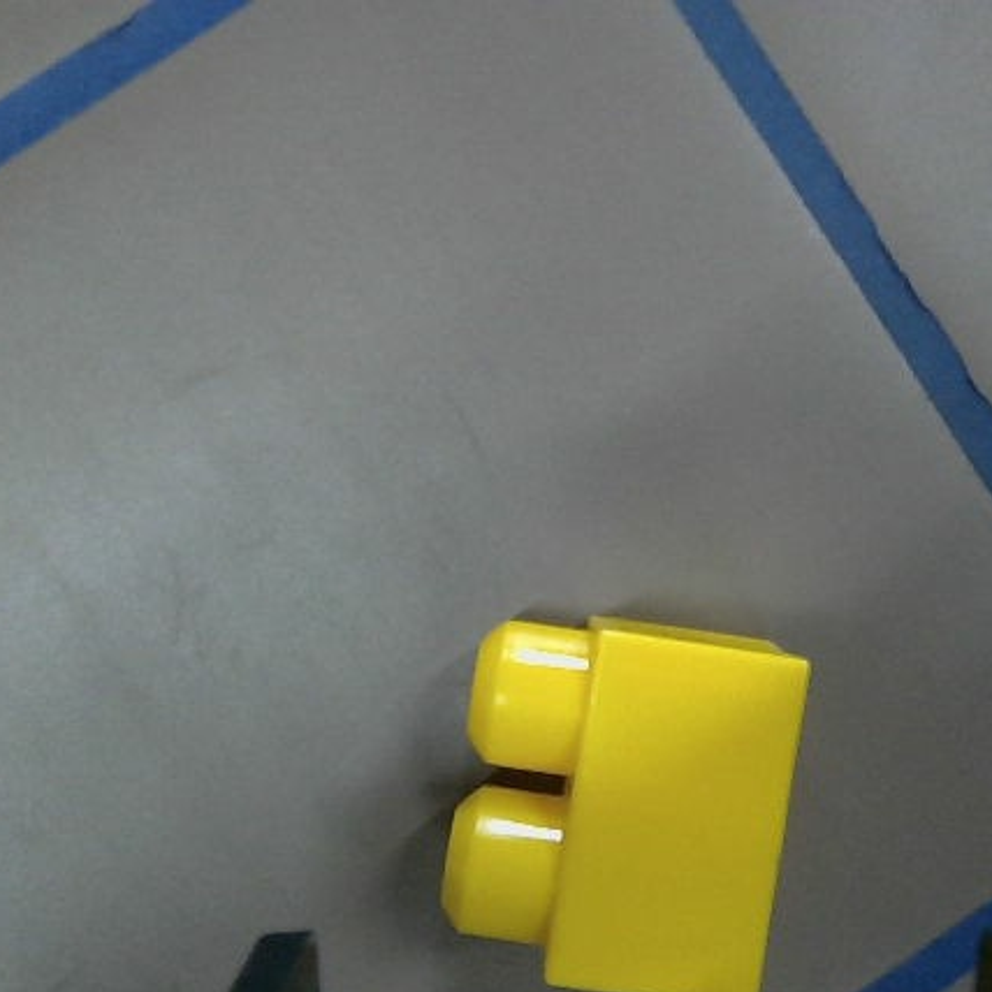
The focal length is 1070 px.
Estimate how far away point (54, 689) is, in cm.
20.8
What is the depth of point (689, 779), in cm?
18.4
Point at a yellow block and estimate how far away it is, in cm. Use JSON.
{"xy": [640, 874], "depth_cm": 18.5}
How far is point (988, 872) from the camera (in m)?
0.221
